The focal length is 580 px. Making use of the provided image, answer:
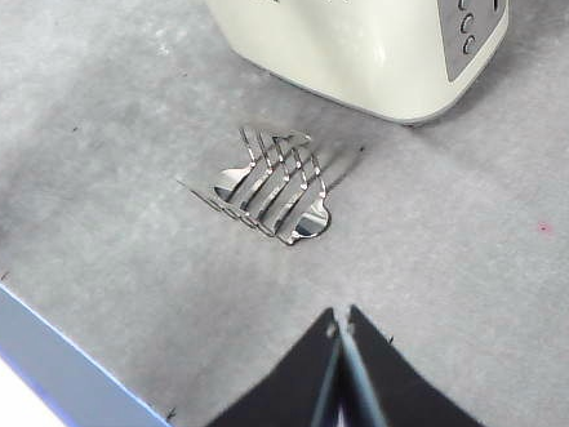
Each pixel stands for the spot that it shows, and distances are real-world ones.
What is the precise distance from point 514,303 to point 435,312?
0.170ft

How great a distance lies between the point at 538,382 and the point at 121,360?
11.65 inches

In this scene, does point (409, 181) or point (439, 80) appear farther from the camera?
point (409, 181)

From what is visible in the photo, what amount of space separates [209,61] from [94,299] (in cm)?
25.4

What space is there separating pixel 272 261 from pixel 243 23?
196mm

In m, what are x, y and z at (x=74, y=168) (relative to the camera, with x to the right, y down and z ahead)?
(-0.196, -0.043, 0.571)

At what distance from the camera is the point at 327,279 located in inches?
16.84

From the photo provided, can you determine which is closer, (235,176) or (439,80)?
(439,80)

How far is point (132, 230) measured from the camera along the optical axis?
0.511 metres

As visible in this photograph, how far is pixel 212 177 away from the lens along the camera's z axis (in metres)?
0.512

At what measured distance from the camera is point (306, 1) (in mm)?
392

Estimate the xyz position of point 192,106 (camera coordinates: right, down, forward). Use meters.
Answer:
(-0.086, -0.102, 0.562)

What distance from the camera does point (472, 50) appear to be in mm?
419

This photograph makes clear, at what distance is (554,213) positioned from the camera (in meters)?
0.393

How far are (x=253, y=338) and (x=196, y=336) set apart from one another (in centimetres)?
4.5

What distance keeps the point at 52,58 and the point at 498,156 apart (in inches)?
19.49

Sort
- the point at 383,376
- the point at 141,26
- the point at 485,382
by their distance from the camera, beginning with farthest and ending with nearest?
the point at 141,26, the point at 485,382, the point at 383,376

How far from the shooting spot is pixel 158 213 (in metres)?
0.511

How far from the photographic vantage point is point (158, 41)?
0.627 metres

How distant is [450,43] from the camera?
0.395 meters

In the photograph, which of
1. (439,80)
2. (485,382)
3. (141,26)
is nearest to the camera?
(485,382)

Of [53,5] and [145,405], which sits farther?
[53,5]

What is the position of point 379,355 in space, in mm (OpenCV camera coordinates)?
(17, 25, 103)
